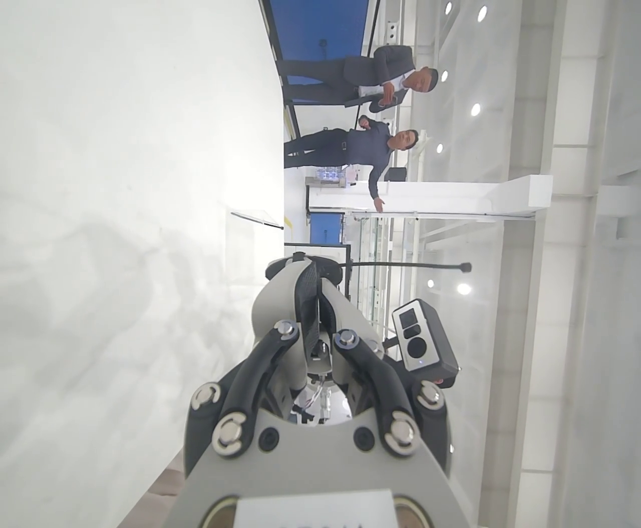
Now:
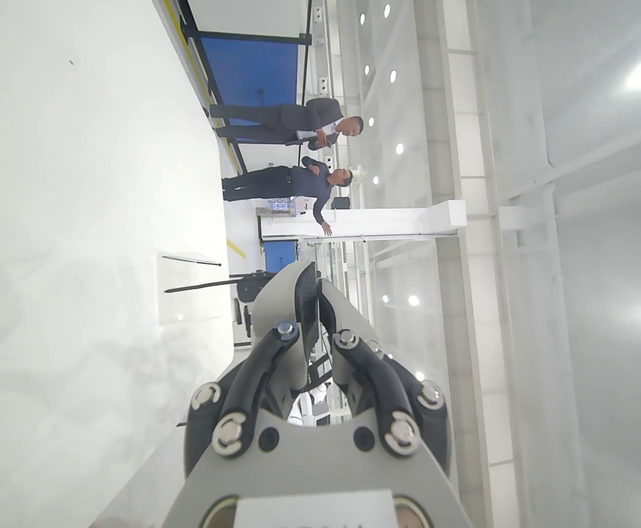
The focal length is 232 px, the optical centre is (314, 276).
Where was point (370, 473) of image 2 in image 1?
on the gripper
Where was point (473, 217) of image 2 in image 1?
[561, 197]
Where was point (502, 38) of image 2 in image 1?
out of view
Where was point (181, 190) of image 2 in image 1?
[249, 140]
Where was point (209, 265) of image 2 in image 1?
[272, 227]
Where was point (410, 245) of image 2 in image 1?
[472, 227]
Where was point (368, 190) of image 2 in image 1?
[429, 160]
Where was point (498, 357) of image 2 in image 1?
[555, 361]
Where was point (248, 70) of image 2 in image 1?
[311, 18]
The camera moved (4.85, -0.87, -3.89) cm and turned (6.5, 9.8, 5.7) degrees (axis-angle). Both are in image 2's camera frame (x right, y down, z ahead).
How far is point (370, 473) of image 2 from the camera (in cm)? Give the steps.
In image 1: it moves with the camera, so can't triangulate
Depth ≈ 5.3 cm
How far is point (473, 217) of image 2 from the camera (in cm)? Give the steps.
In image 1: (561, 197)
Lens distortion: too large to triangulate
Depth ≈ 256.8 cm
